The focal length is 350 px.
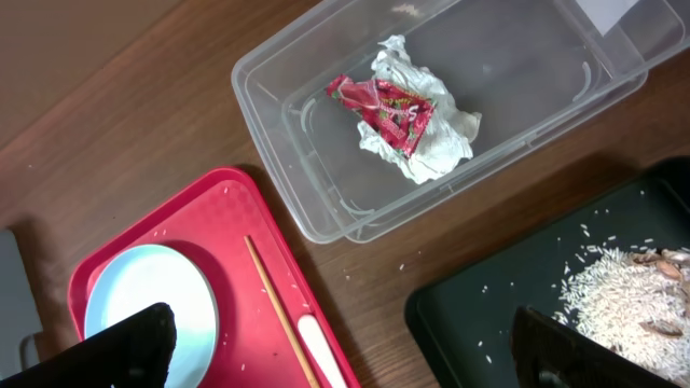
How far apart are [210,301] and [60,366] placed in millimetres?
359

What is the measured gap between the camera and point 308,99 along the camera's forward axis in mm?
398

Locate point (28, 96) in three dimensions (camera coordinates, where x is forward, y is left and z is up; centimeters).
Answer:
(52.5, 47.4, 14.6)

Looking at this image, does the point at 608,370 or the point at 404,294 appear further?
the point at 404,294

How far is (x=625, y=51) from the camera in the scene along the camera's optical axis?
12.17 inches

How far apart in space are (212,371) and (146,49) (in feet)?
1.41

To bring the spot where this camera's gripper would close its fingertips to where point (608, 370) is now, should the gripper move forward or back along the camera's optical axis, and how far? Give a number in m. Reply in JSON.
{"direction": "back", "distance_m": 0.033}

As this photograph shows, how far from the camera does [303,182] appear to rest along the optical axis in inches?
15.14

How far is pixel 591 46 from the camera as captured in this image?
1.087ft

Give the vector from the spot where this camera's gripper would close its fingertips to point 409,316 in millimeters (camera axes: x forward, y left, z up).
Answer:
(243, -65, -85)

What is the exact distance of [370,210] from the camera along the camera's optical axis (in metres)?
0.37

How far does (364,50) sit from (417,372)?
338mm

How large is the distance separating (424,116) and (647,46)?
179mm

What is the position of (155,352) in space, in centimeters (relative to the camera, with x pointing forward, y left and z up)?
(8.5, 4.6, -3.9)

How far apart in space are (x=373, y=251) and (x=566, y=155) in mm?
207

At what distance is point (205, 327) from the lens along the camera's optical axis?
0.40 m

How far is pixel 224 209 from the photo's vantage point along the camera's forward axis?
41.3 centimetres

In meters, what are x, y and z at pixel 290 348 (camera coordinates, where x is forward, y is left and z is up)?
(0.372, 0.055, -0.166)

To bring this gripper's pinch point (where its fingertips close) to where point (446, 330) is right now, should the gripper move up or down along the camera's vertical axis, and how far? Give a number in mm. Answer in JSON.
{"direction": "down", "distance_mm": 97}

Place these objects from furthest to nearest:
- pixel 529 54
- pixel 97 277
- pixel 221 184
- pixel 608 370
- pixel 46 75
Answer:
pixel 46 75 → pixel 97 277 → pixel 221 184 → pixel 529 54 → pixel 608 370

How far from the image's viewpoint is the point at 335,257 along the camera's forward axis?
1.226 feet

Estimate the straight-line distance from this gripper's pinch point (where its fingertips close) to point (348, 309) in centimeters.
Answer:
28.2

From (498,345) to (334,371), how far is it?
0.525 feet

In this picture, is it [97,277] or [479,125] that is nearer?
[479,125]

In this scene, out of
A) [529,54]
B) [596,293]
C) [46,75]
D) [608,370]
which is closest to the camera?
[608,370]

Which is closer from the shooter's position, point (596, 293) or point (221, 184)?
point (596, 293)

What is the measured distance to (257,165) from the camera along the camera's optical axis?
0.41 m
